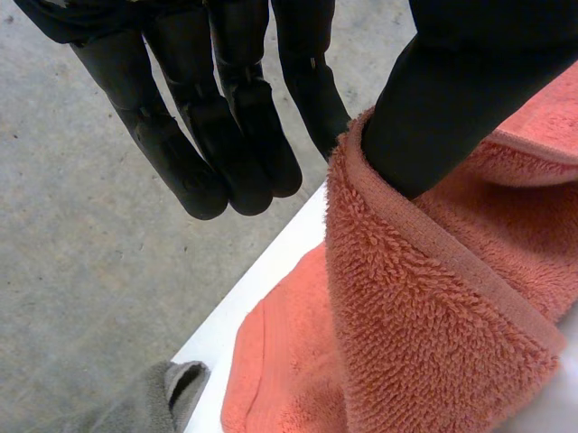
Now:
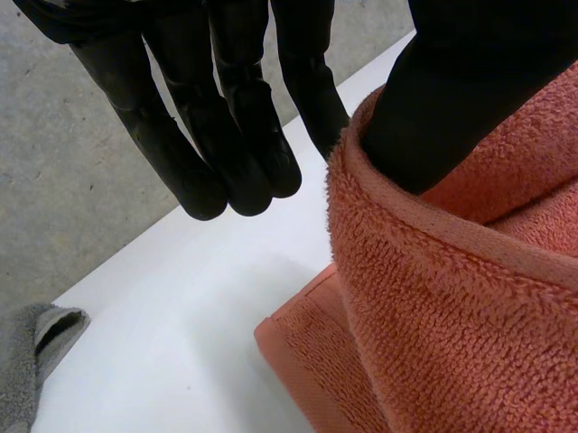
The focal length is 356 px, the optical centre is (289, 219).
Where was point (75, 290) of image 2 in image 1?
[189, 347]
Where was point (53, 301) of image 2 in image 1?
[172, 359]
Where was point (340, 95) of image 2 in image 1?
hidden
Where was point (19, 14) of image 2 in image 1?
[111, 116]
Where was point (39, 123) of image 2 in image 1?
[136, 201]
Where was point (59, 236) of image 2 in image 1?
[165, 299]
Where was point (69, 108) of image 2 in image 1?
[157, 183]
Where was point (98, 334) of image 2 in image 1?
[221, 382]
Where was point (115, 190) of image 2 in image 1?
[206, 247]
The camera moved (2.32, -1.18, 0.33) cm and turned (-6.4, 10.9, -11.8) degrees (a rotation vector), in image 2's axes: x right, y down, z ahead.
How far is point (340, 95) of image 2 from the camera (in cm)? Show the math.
Match in image 1: hidden, so can't triangulate
Depth by eye ≈ 65.0 cm
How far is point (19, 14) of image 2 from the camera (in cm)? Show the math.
Match in image 1: (111, 116)
Lens distortion: small
With the camera's turn undone = (111, 116) rotated by (6.4, -10.9, 11.8) degrees = (40, 7)
Parallax in x = 40 - 19 = 21 px
Pixels from centre = 40 - 289 = -249 px
Depth = (focal length * move right - pixels from centre * move ahead) / parallax = (356 * 2.32 - (-249) * 0.33) / 21 = (825.92 - (-82.17)) / 21 = 908.09 / 21 = 43.2 cm
